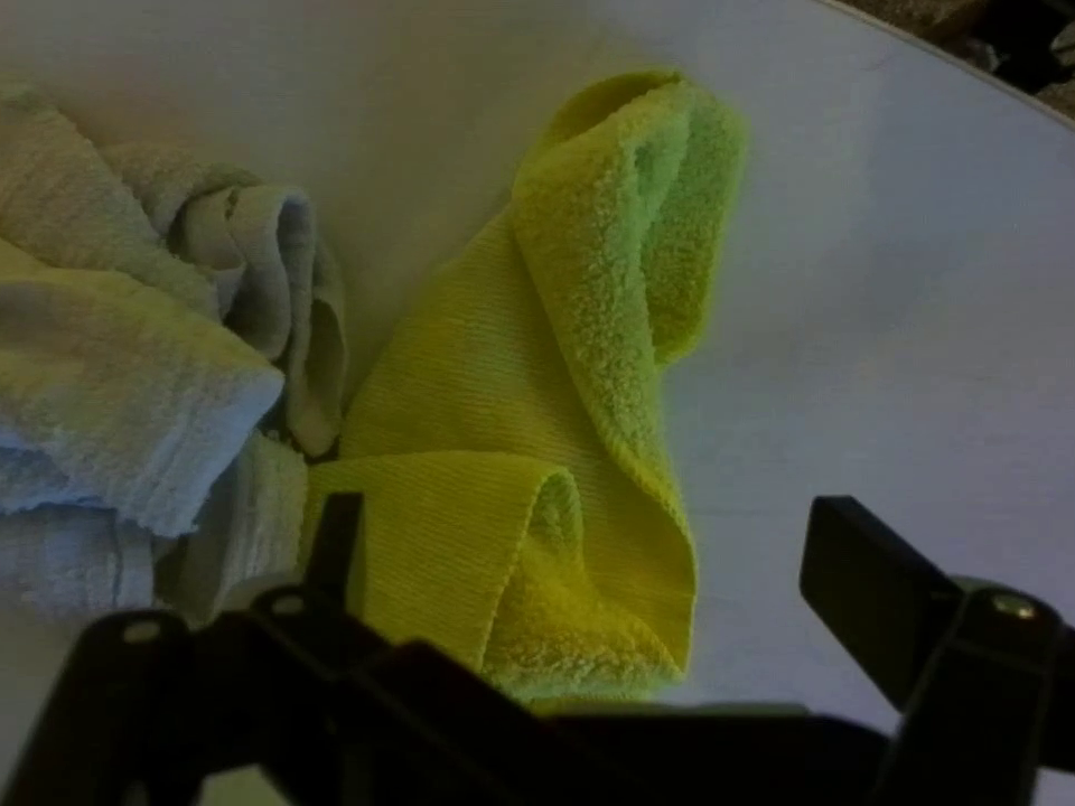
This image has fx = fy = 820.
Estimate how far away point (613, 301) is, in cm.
21.1
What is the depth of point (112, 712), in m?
0.092
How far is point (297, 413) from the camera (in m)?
0.264
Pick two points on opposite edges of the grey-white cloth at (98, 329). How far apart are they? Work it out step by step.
Actual size ≈ 14.3 cm
Endpoints: (78, 621), (112, 147)
Size in the image = √((112 - 78)² + (621 - 147)²) = 475 px
